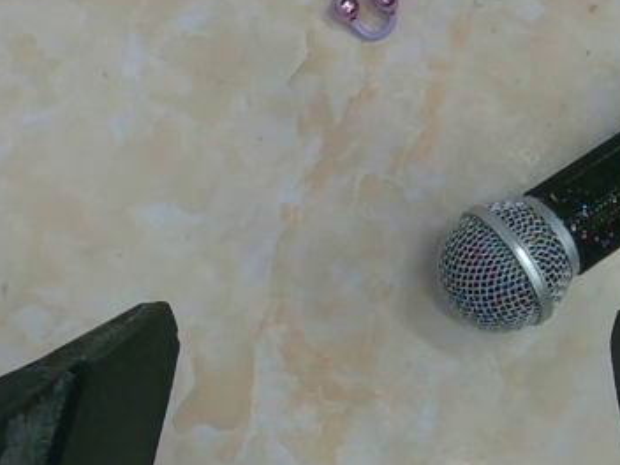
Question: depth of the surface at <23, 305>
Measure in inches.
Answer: 12.7 in

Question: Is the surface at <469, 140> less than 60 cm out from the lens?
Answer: yes

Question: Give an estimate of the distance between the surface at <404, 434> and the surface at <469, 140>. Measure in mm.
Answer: 128 mm

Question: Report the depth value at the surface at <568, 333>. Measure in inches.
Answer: 12.2 in

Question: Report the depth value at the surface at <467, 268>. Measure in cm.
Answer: 27.5 cm

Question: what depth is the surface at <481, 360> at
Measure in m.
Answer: 0.310 m

